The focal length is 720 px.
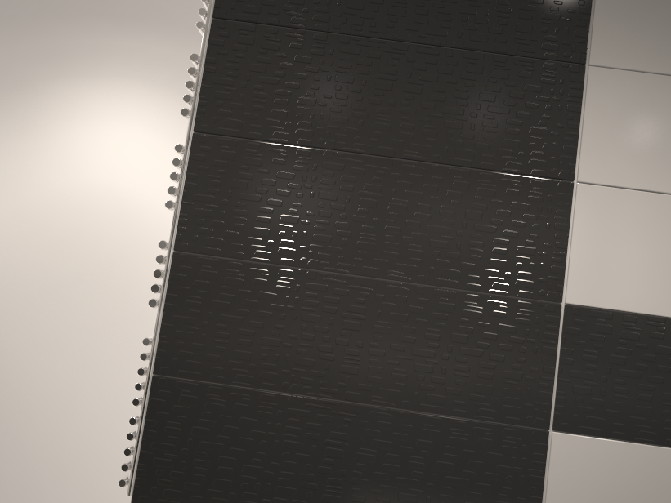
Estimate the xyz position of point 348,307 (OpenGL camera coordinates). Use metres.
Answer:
(0.03, -0.13, -1.64)

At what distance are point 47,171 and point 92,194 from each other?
0.68 feet

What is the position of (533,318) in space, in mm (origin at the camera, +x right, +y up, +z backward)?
(444, -149, -1623)

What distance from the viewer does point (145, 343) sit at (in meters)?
1.72

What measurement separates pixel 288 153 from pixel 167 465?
744 mm

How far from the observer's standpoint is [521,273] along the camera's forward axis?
1.63 meters

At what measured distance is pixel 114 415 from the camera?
2847mm

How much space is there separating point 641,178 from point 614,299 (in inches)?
11.2

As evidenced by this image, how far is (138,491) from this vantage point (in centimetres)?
164

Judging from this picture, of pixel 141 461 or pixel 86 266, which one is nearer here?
pixel 141 461

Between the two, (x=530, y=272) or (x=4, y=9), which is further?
(x=4, y=9)

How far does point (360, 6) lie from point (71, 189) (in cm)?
169

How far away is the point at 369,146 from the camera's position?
1.67 metres

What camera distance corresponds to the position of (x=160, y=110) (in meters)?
2.92

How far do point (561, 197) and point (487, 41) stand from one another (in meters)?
0.40

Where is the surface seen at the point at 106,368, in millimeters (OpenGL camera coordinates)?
(-882, -451, -2860)

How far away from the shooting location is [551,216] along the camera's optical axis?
1636mm

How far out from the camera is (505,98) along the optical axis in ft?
5.44

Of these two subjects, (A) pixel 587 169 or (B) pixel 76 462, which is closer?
(A) pixel 587 169

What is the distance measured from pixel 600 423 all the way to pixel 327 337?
63cm

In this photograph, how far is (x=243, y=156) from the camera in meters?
1.68
